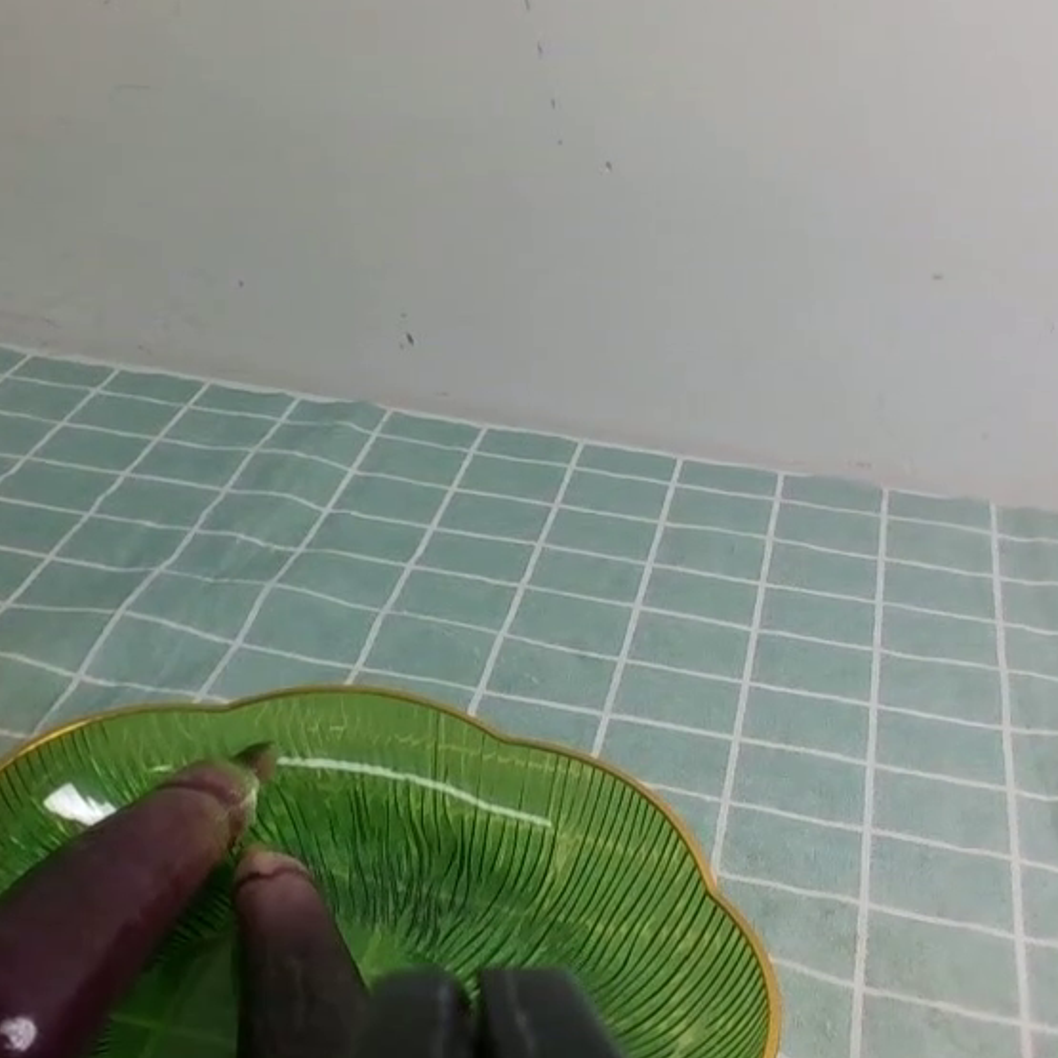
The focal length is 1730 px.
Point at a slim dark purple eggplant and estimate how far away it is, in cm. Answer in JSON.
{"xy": [29, 978], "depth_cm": 43.9}
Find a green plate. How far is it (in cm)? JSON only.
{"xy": [496, 854], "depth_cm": 54.2}
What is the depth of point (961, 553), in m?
0.75
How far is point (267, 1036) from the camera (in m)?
0.43
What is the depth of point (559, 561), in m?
0.73
